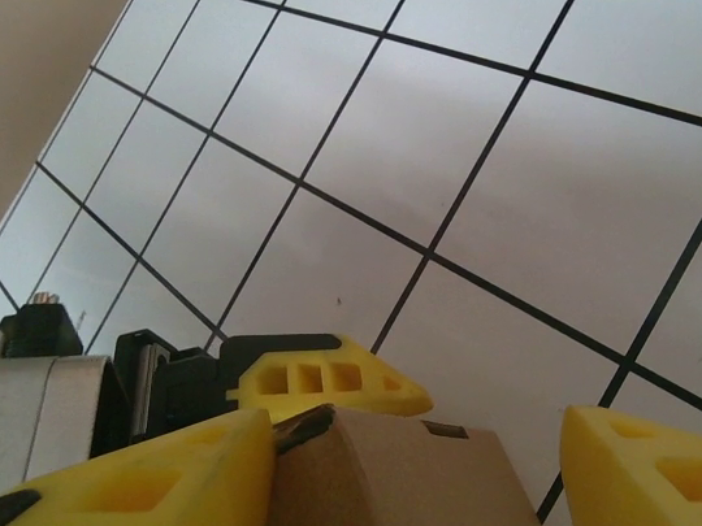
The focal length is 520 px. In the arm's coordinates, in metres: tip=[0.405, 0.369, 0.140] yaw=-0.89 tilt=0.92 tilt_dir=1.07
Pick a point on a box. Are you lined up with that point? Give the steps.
Box: pixel (367, 482)
Spot straight below the gripper: (562, 437)
Gap right in the picture ≈ -0.003 m
Gap up in the picture ≈ -0.007 m
Picture right, in the arm's axes = (cos(yaw), sin(yaw)) = (cos(-0.89), sin(-0.89)) = (0.629, -0.777)
Picture up, in the arm's axes = (-sin(yaw), cos(yaw)) = (0.777, 0.629)
Move = gap right × picture right + gap up × picture up = -0.003 × (0.629, -0.777) + (-0.007) × (0.777, 0.629) = (-0.007, -0.002) m
New position = tip + move = (0.405, 0.369) + (-0.007, -0.002) = (0.398, 0.367) m
Length of the move = √((-0.007)² + (-0.002)²) = 0.007 m
Lined up (within 0.02 m)? 0.007 < 0.02, so yes
